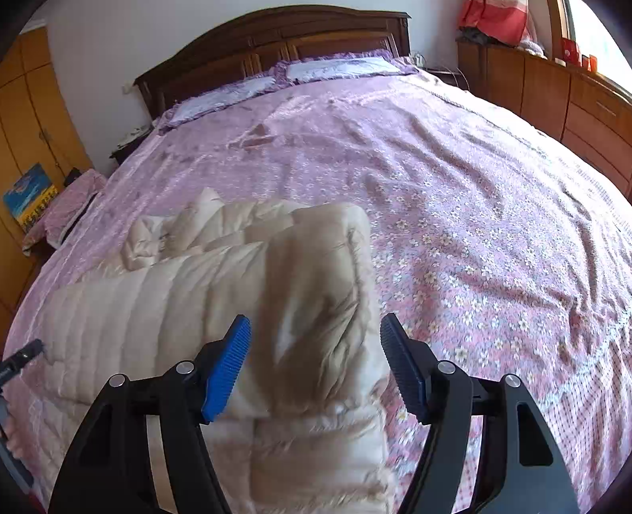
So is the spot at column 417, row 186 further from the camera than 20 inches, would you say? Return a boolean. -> False
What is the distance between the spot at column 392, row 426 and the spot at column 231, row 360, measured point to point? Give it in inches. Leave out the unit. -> 4.4
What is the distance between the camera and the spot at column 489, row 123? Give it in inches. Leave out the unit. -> 17.8
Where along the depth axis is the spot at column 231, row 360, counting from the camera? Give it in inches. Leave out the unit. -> 3.4
